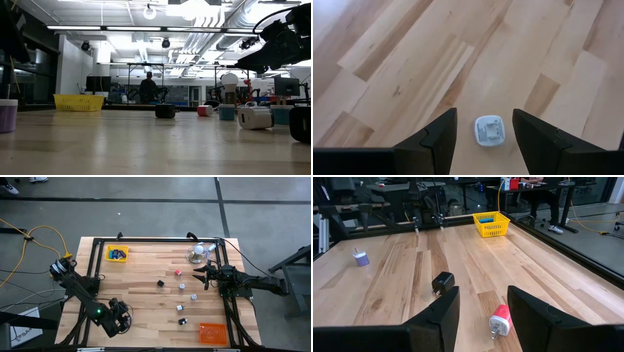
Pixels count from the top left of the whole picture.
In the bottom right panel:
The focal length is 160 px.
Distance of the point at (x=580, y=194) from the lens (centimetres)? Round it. 456 centimetres
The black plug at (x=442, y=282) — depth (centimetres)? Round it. 31 centimetres
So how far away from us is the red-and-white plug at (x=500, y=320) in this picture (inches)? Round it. 9 inches
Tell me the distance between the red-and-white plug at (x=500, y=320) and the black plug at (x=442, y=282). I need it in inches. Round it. 5 inches
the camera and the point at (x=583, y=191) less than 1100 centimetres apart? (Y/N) Y
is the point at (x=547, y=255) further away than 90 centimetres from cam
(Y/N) N
